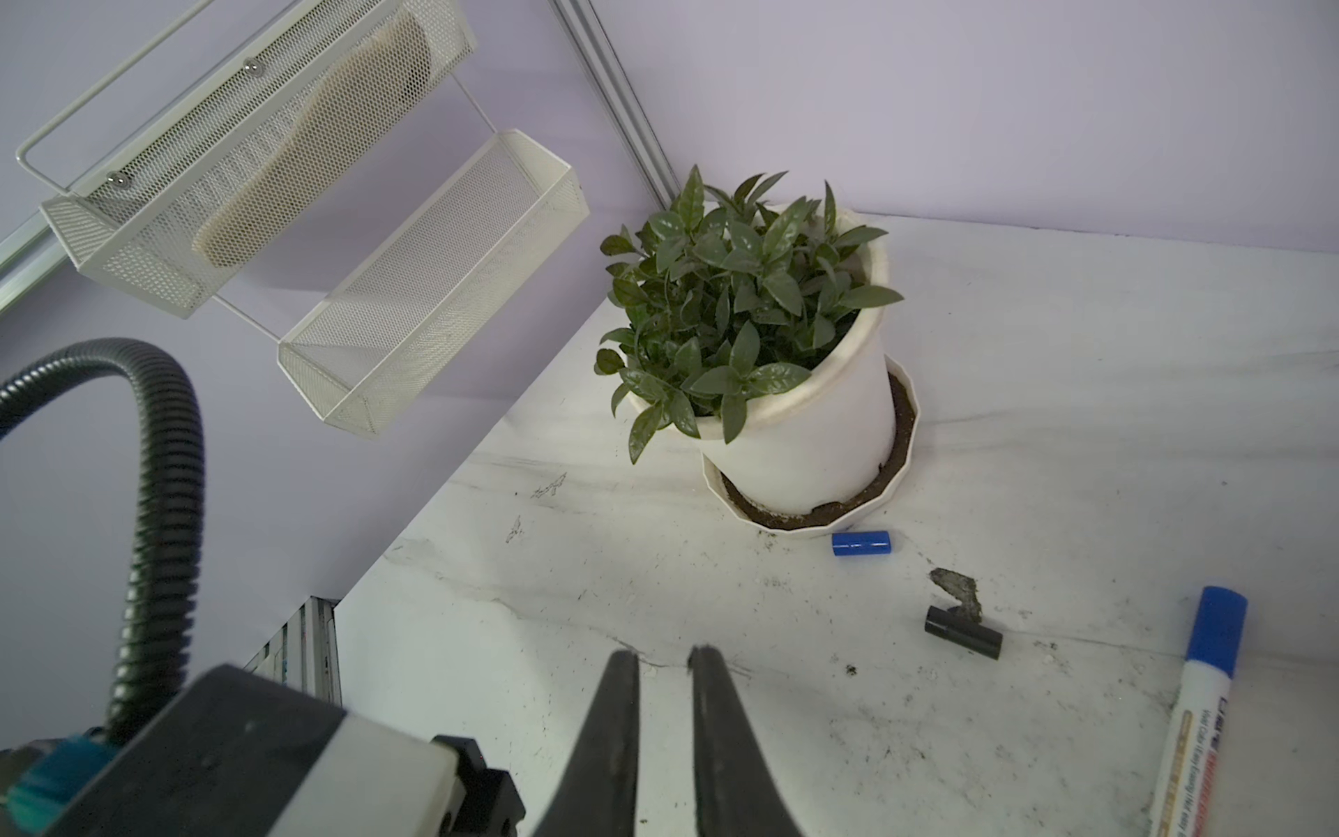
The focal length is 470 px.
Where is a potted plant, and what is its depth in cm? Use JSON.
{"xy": [750, 291], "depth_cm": 22.2}
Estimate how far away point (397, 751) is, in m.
0.08
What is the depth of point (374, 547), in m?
0.64
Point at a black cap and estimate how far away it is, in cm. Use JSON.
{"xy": [955, 629], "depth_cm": 25.1}
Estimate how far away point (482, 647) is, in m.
0.43
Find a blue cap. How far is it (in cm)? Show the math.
Position in the image: (848, 542)
Edges: (832, 545), (890, 541)
Span in pixels = sqrt((890 - 832)^2 + (545 - 541)^2) = 58 px
Physical span: about 3.5 cm
Distance = focal length * physical span / span in pixels = 470 * 3.5 / 58 = 28.4 cm
